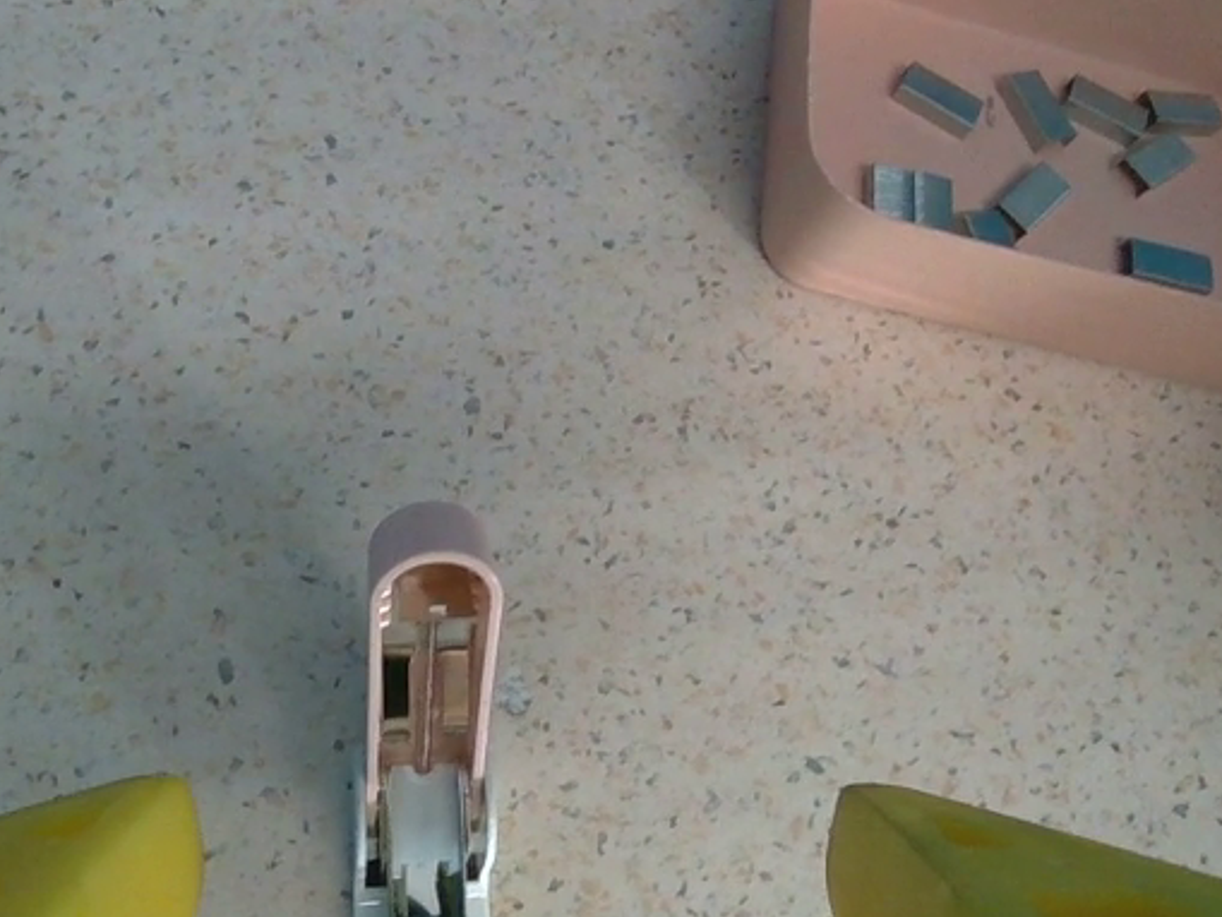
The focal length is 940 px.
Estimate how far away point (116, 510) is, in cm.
21.0
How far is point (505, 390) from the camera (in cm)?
23.6
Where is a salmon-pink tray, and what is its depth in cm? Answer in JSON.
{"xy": [932, 301], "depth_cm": 25.2}
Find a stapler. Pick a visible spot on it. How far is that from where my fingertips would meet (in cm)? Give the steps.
Where the fingertips would meet: at (511, 831), depth: about 9.3 cm
Stapler: at (428, 802), depth: about 18.1 cm
Forward = object depth - fingertip depth = 18.1 - 9.3 = 8.8 cm
Right of the fingertips: about -1.5 cm
Down from the fingertips: about 2.7 cm
Total distance = sqrt(forward^2 + right^2 + down^2) = sqrt(8.8^2 + (-1.5)^2 + 2.7^2) = 9.3 cm
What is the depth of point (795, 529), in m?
0.24
